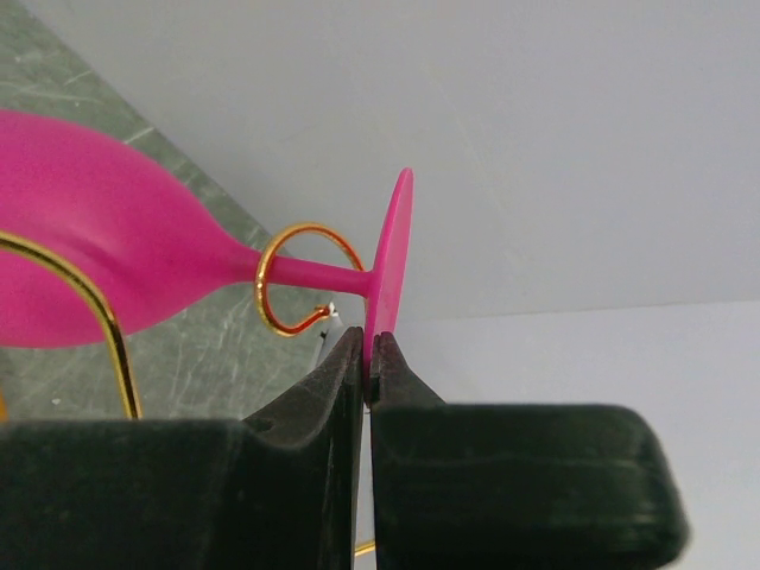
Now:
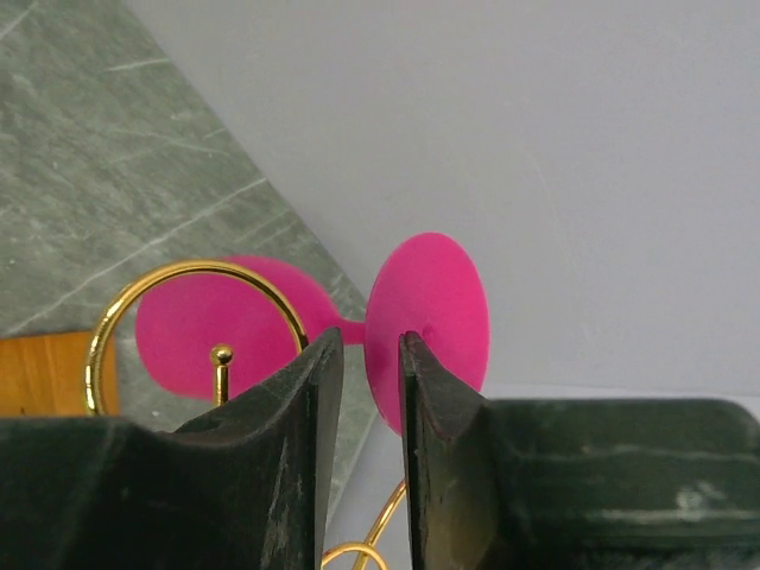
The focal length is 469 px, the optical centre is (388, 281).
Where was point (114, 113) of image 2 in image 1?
out of view
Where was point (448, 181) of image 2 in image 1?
[351, 113]
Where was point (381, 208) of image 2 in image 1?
[286, 150]
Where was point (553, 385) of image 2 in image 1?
[486, 316]
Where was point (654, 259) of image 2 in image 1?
[570, 179]
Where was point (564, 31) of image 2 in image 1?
out of view
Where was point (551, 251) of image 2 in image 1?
[468, 180]
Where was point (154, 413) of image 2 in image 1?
[55, 401]
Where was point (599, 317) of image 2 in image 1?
[522, 244]
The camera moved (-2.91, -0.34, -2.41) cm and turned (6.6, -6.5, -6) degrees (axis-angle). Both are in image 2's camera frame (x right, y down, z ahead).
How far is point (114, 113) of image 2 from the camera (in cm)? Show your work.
In image 1: out of view, so can't triangulate
Estimated depth ≈ 41.2 cm
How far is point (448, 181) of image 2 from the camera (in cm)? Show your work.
In image 1: (351, 113)
Lens distortion: small
Corrected for the turn = (351, 113) rotated by (-6.6, 6.5, 6) degrees = (419, 172)
Parallax in x = 419 - 448 = -29 px
Pixels from centre = 419 - 388 = 31 px
Depth = (focal length × move right - pixels from centre × move ahead) / parallax = (469 × (-2.91) - 31 × (-2.41)) / (-29) = (-1364.79 - (-74.71)) / (-29) = -1290.08 / (-29) = 44.5 cm
